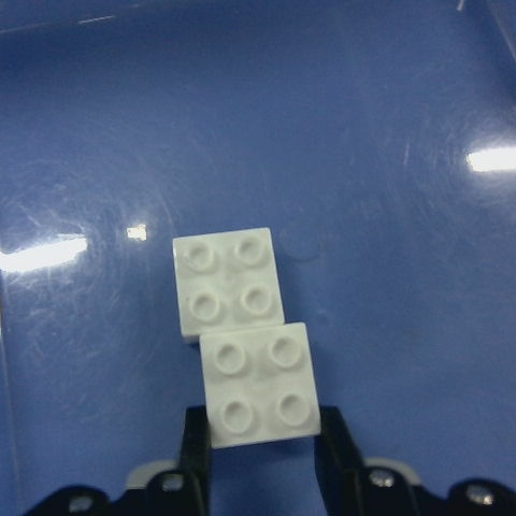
How far left/right must the TCP travel to sit in line with the blue tray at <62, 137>?
A: left 2.9 inches
B: right 2.9 inches
A
displacement to the block at <260, 391>, fingertip origin, gripper axes
A: left 0.1 inches, down 0.8 inches, back 0.5 inches
B: left 0.1 inches, up 0.8 inches, back 0.5 inches
B
Tell me how far into the scene the blue tray sits, measured from the camera.
A: 3.4 inches
B: 7.5 inches
B
